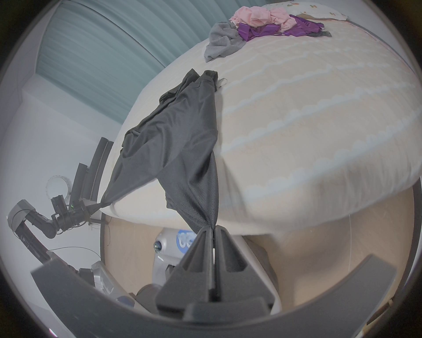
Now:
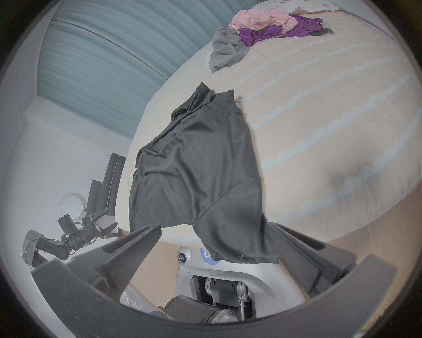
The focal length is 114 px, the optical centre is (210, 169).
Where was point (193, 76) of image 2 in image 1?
[189, 65]
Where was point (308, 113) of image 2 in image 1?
[285, 98]
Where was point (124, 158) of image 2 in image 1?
[112, 142]
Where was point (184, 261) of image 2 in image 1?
[160, 249]
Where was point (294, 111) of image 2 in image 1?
[271, 96]
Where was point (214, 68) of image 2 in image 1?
[208, 58]
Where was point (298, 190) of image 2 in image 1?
[265, 167]
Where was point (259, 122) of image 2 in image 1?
[237, 104]
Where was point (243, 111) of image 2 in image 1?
[224, 96]
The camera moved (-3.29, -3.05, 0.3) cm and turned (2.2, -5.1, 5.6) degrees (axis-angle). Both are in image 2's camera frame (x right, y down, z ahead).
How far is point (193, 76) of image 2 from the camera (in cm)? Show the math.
Same point in image 1: (189, 65)
Lens distortion: too large to triangulate
Estimated depth ≈ 48.1 cm
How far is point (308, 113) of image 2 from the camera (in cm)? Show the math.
Same point in image 1: (285, 98)
Lens distortion: too large to triangulate
Estimated depth ≈ 13.0 cm
